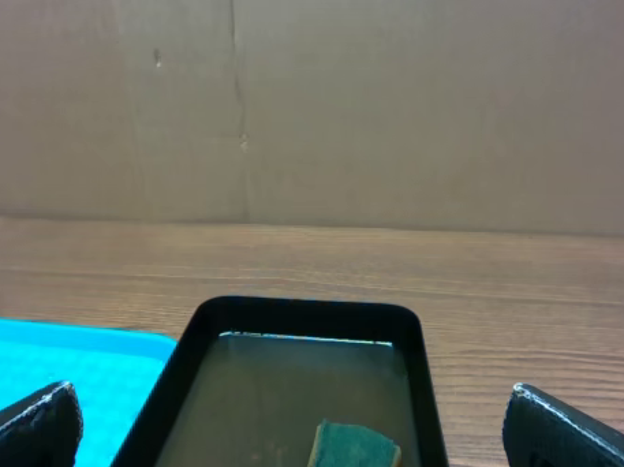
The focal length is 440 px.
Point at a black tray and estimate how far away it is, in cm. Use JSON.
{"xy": [283, 363], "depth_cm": 36.7}
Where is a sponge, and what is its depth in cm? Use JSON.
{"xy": [355, 455], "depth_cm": 25.3}
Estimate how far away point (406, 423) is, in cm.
30.9
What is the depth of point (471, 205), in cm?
58.5
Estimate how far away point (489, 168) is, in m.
0.561
